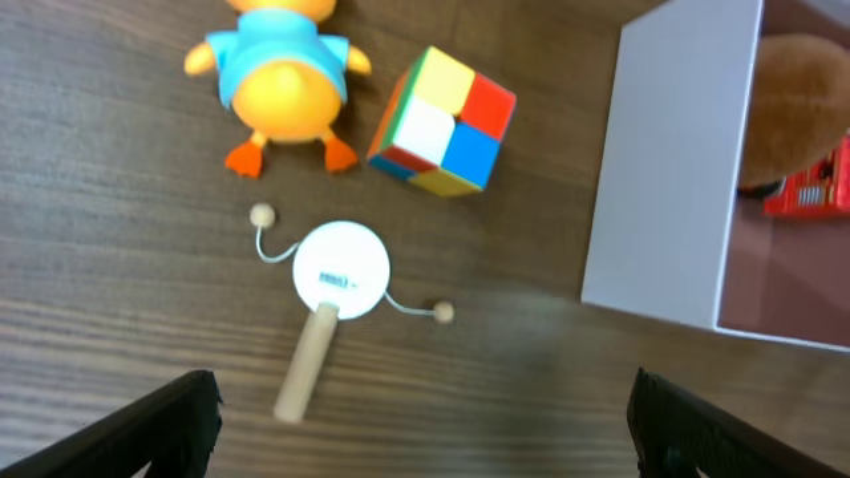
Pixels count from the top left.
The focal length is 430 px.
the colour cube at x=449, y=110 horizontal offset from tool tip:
Right by 1 centimeter.
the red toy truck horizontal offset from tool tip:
Right by 26 centimeters.
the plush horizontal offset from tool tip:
Right by 21 centimeters.
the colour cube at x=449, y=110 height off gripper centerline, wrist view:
Up by 4 centimeters.
